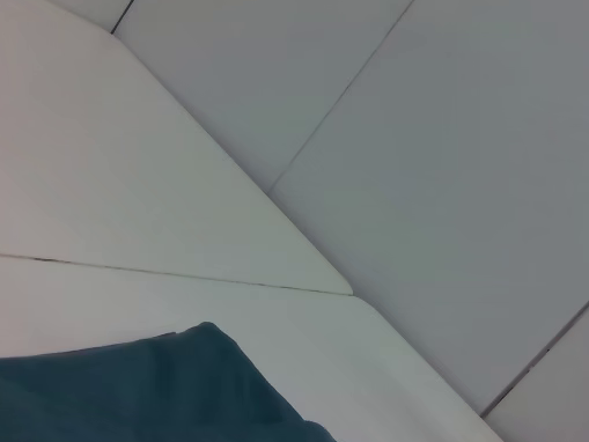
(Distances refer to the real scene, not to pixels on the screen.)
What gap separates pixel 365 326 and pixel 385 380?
0.322 feet

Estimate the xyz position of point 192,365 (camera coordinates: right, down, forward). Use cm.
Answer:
(-6.3, 8.9, 43.5)

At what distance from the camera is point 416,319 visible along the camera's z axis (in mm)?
810

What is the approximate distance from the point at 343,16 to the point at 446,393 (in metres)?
0.476

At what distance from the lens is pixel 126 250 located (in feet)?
1.680

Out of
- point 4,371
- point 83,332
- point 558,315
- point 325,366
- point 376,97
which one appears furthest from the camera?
point 376,97

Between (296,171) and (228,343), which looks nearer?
(228,343)

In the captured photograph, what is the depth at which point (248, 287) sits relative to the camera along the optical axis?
0.613 m

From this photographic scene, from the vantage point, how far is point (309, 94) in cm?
91.4

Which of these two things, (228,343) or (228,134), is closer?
(228,343)

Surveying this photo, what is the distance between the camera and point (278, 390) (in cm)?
49.2

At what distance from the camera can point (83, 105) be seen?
2.358ft

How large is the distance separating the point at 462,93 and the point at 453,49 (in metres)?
0.054

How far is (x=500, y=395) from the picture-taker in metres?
0.760

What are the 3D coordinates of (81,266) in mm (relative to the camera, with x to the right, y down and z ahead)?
(-137, 29, 451)

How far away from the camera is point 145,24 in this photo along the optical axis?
3.484 feet

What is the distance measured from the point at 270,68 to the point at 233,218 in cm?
28.4

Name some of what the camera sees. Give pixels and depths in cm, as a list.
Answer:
- shirt (125, 422): 34.9 cm
